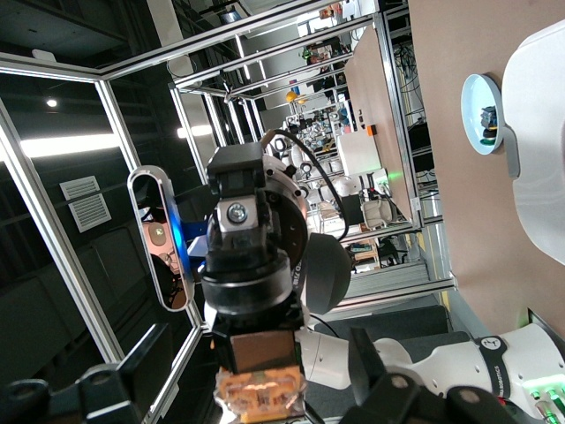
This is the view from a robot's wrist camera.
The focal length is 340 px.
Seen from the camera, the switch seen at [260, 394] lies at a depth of 6.3 in.
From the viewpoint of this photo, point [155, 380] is 5.3 in away.
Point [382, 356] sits 31.6 in from the camera.
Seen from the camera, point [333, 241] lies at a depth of 18.2 in.
